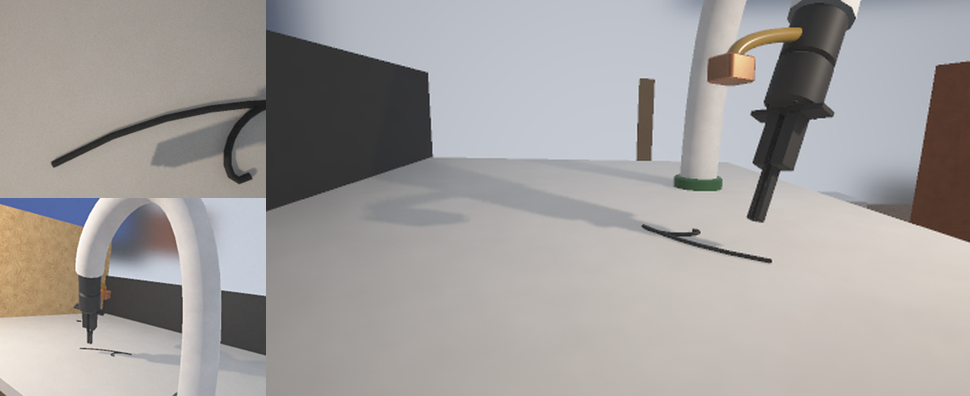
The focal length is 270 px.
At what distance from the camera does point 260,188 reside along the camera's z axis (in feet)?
0.504

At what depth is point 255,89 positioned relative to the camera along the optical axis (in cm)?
16.2

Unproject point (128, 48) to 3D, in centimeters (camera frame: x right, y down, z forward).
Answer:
(-0.3, -3.1, 16.7)

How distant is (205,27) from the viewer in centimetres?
16.8

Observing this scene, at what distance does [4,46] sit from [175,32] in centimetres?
10.8

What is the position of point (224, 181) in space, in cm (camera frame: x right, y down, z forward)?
(5.3, 4.8, 15.4)

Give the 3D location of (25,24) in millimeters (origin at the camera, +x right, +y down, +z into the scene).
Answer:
(-69, -48, 171)

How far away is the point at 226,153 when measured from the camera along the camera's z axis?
0.153m

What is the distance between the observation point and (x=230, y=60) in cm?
16.5

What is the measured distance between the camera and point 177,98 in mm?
162

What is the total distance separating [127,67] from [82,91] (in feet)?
0.101

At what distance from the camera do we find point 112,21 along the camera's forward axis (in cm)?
17.0

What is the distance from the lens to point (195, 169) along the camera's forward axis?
0.511 ft

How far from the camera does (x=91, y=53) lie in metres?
0.167
